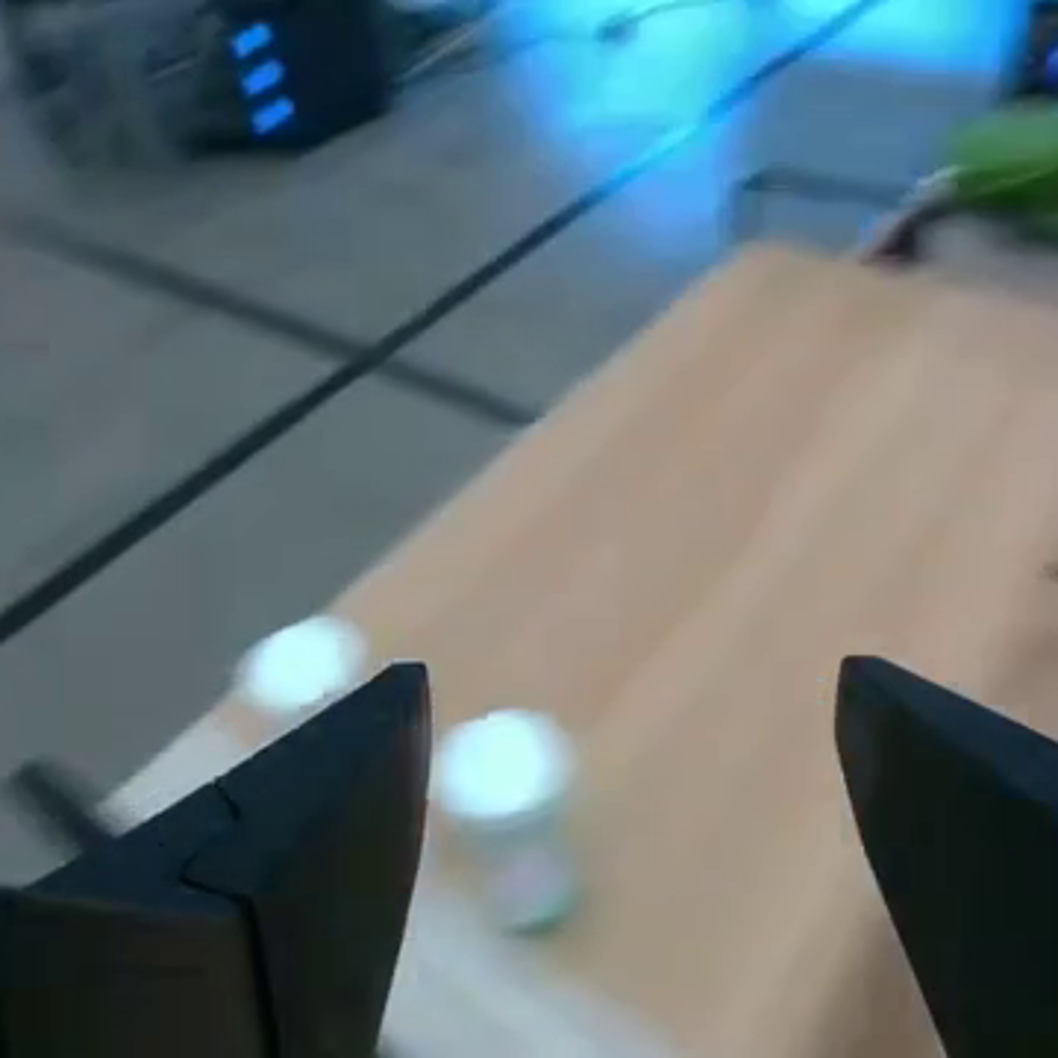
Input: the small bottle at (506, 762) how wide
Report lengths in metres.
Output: 0.025 m
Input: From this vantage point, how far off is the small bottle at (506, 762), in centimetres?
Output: 20.6 cm
